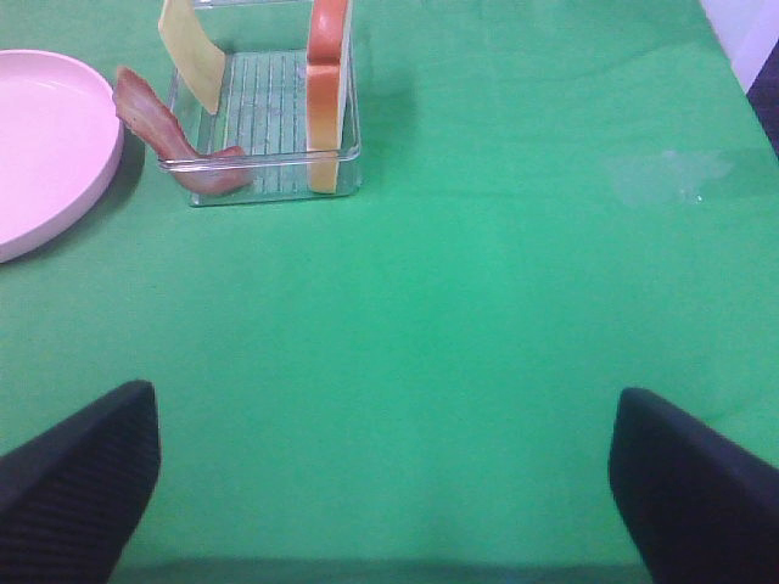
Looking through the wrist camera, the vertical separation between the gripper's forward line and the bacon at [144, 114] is 2.7 centimetres up.
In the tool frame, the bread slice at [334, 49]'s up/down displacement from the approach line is 6.6 centimetres up.
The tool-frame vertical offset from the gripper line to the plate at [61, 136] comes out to 0.4 centimetres up.
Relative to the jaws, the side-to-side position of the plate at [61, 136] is 23.1 centimetres left.
